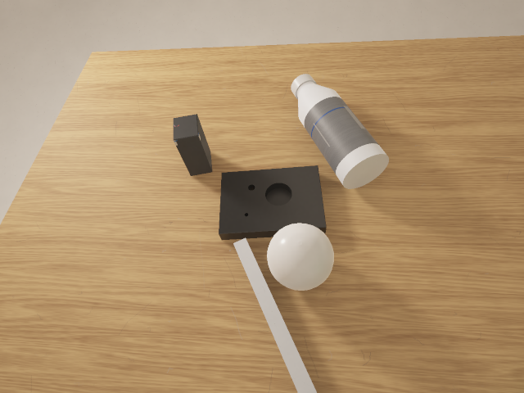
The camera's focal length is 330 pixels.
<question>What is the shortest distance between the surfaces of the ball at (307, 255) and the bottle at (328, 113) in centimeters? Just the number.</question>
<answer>6.4</answer>
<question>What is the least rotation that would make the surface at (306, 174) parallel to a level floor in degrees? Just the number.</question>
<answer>0</answer>
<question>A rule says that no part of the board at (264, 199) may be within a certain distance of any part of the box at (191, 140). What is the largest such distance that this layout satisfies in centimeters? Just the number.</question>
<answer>1.9</answer>
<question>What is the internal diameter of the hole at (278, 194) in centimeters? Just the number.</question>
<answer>2.9</answer>
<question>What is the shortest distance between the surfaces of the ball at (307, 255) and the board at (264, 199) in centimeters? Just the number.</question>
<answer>0.7</answer>
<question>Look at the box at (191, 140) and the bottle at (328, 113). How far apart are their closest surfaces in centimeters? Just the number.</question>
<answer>11.3</answer>
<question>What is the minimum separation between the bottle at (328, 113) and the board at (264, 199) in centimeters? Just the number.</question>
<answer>1.1</answer>
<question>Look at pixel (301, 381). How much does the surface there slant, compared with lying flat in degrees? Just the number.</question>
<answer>0</answer>
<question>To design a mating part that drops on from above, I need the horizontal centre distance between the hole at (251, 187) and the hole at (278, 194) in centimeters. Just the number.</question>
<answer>3.1</answer>
